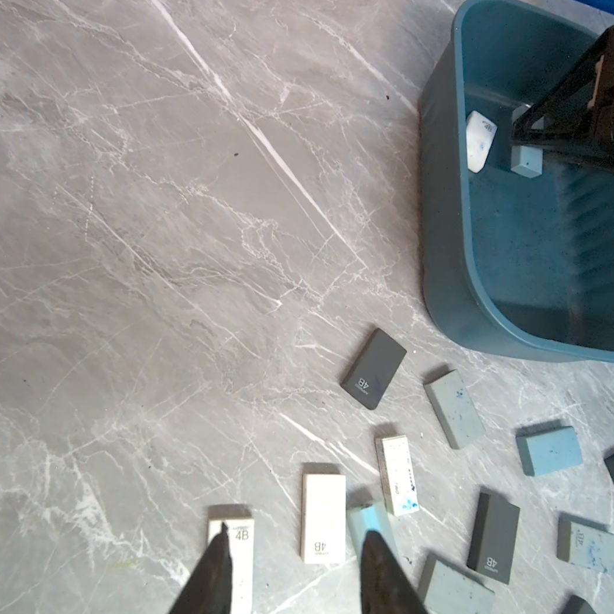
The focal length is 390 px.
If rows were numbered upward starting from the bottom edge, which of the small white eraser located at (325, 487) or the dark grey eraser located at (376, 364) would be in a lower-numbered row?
the small white eraser
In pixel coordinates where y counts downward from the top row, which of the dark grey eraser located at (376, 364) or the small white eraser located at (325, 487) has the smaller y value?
the dark grey eraser
